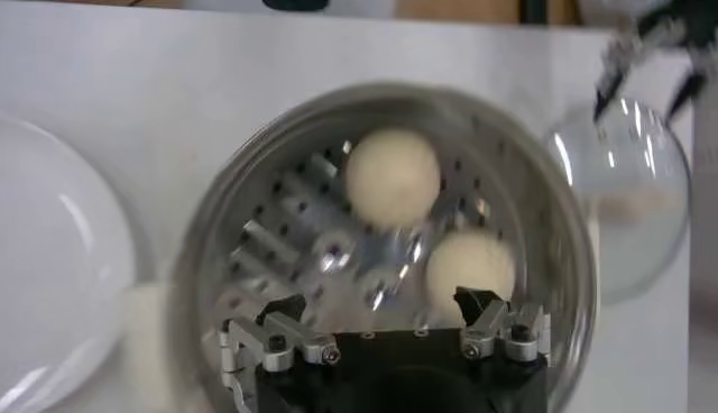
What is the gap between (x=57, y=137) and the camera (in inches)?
14.41

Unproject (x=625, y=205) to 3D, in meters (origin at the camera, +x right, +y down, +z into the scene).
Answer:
(0.336, -0.009, 0.466)

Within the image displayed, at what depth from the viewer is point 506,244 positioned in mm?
330

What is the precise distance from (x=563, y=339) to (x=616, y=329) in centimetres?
34.2

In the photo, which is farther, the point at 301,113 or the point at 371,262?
the point at 371,262

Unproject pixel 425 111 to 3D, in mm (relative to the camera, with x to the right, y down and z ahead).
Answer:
(49, -78, 284)

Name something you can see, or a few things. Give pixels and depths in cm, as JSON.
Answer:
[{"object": "steamer", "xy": [281, 237], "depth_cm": 29.6}]

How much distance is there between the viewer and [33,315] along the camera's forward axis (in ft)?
1.260

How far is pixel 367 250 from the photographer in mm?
311

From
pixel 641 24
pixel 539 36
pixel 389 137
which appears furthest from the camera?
pixel 539 36

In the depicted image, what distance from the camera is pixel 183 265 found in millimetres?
222

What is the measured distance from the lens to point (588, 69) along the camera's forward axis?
51.3cm

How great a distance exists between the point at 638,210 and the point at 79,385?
68.2cm

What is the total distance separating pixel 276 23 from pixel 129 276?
32.0cm

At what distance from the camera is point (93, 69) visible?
0.377 m

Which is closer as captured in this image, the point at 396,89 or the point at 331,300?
the point at 396,89

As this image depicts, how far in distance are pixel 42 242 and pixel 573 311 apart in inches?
19.97

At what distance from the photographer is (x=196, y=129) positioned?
40.7 cm
